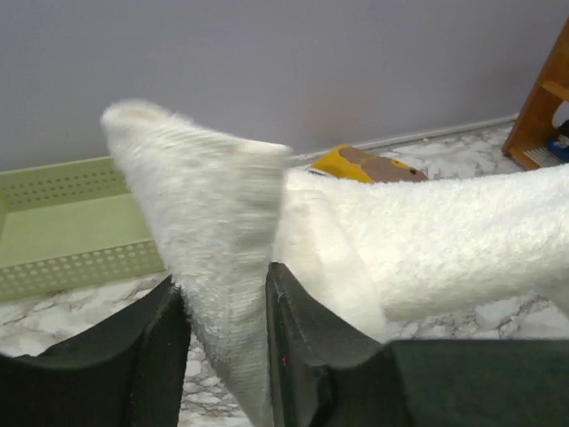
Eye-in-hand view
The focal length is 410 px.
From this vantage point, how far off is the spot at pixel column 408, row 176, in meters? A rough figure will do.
0.71 m
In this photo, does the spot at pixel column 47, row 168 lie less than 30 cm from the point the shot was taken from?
no
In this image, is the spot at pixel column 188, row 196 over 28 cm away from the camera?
no
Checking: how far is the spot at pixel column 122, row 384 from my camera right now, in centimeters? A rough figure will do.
7 cm
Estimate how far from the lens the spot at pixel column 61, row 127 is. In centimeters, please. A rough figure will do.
63 cm
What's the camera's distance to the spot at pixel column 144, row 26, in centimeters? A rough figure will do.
57 cm
